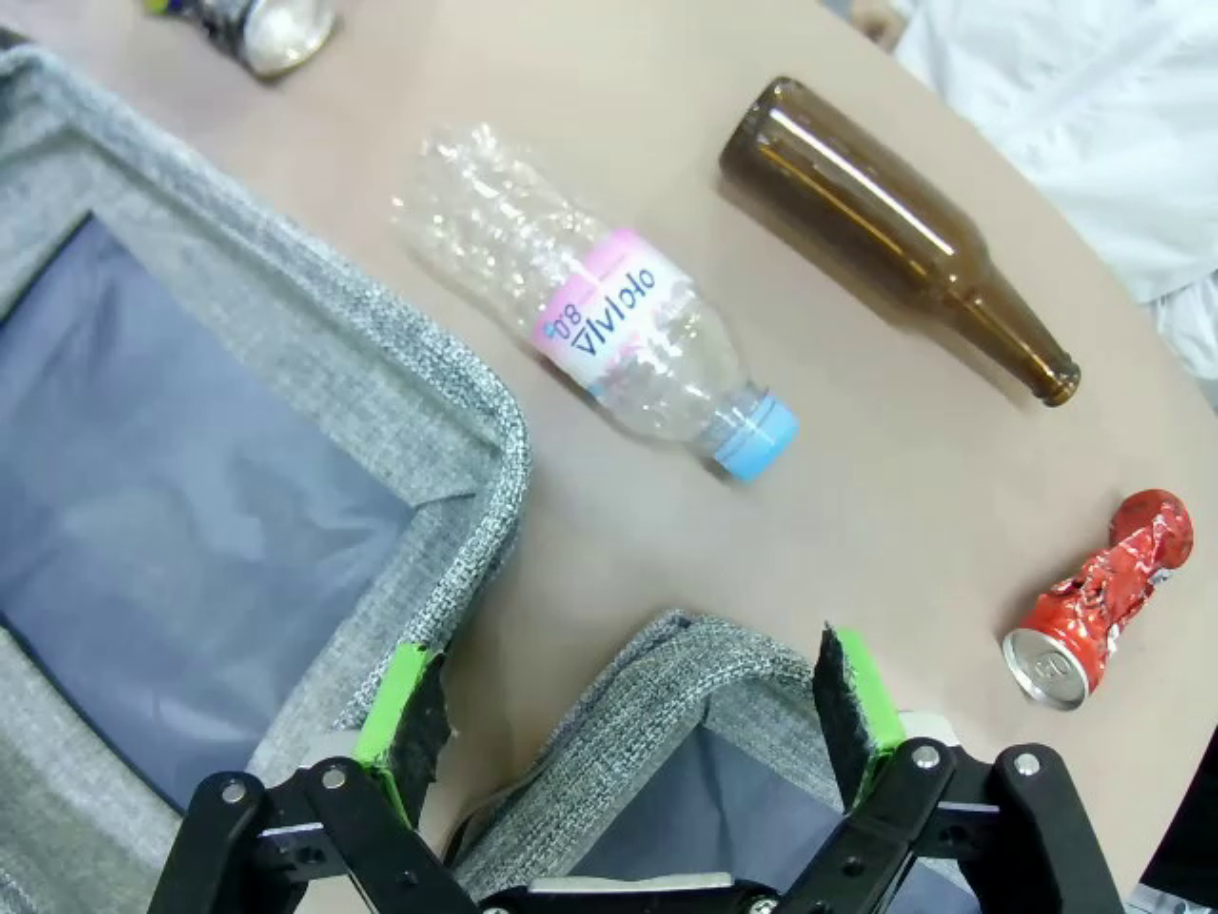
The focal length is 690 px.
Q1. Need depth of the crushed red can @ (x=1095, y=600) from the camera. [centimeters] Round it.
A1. 26

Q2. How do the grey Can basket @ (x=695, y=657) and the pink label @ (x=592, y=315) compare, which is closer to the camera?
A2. grey Can basket

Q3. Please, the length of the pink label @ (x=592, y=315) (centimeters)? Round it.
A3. 6

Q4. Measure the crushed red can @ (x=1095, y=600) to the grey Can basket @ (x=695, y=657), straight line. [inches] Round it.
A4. 8

